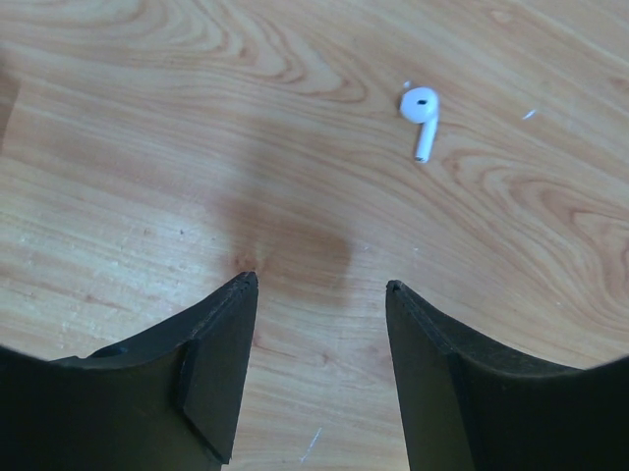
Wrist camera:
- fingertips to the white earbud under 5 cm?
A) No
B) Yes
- A
